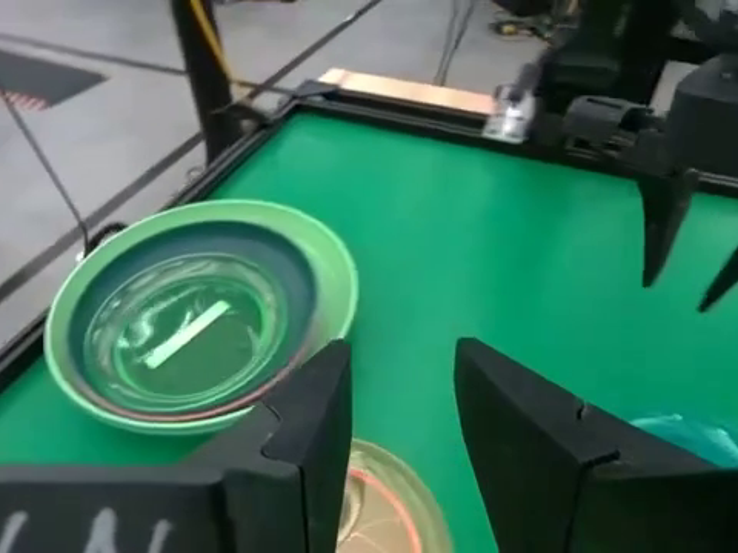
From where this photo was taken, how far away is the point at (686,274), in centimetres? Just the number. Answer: 52.6
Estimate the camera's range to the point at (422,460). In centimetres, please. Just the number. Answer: 36.4
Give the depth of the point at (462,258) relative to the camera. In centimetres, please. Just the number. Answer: 53.3
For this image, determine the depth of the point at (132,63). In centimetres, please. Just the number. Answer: 311.1
